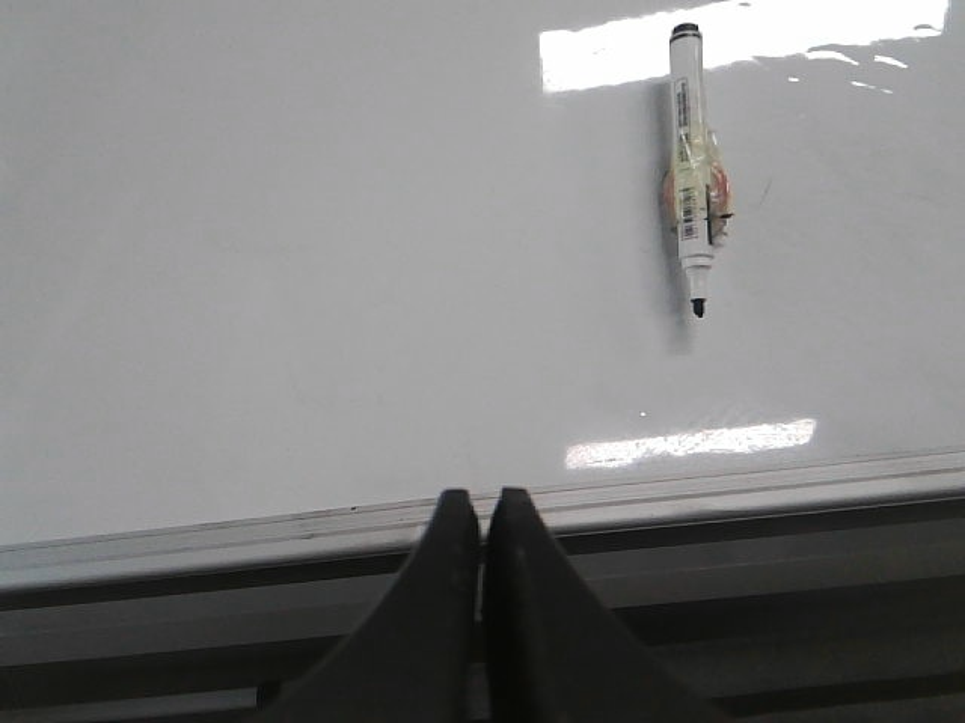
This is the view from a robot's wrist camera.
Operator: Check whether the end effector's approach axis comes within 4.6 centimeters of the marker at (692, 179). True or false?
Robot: false
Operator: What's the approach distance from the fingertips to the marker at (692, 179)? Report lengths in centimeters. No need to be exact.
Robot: 23 centimeters
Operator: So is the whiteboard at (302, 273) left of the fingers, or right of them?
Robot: left
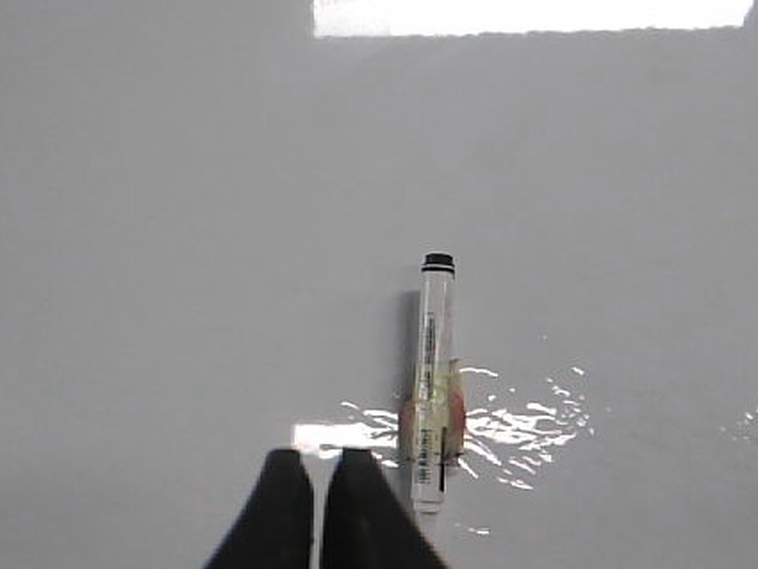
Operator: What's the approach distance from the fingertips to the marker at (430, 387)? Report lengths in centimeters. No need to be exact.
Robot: 25 centimeters
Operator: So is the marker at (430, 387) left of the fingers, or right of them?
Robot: right
